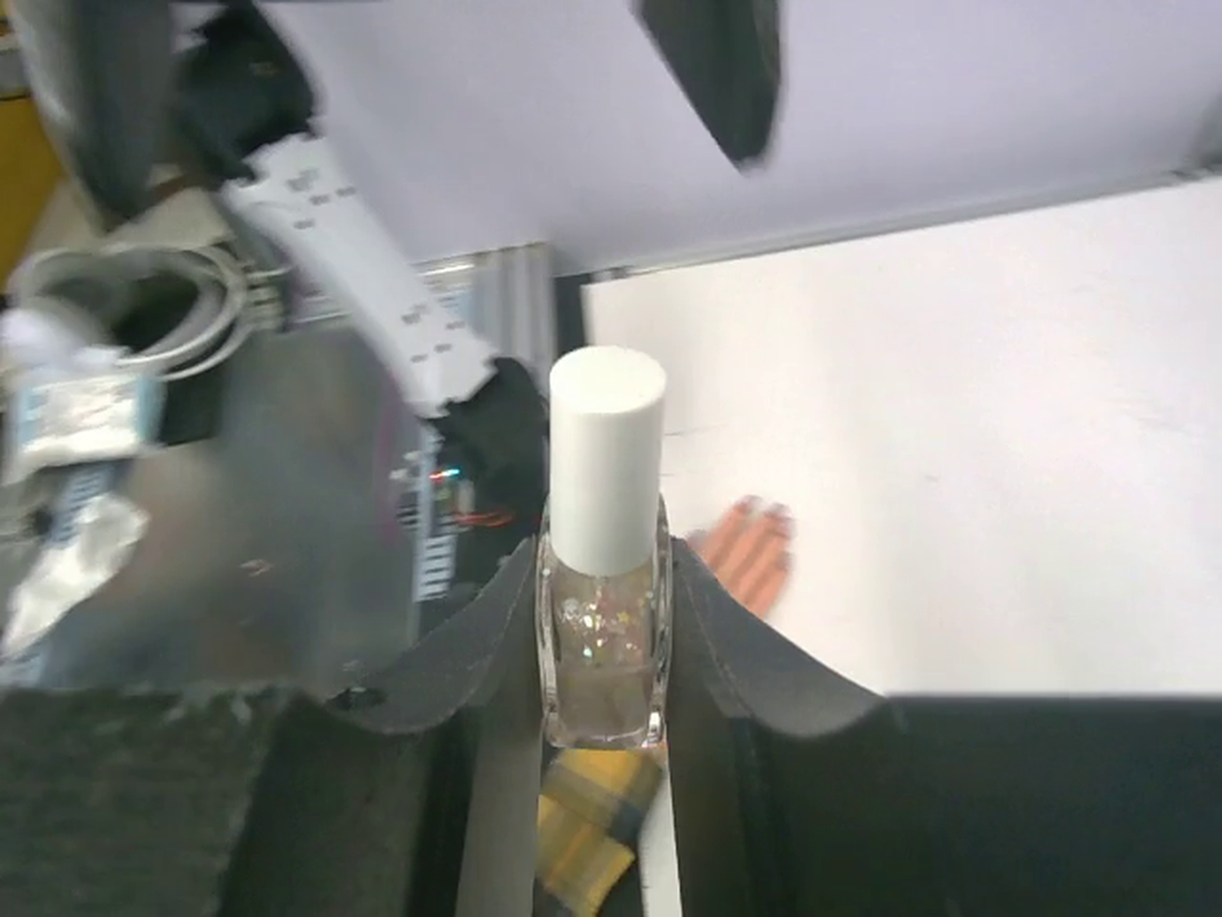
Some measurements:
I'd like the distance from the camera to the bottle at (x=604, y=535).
About 10.3 cm.
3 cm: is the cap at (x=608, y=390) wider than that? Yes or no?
No.
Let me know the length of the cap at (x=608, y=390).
About 3.2 cm.
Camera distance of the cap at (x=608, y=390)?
About 9.4 cm.
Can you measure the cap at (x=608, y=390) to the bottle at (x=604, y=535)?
About 2.1 cm.
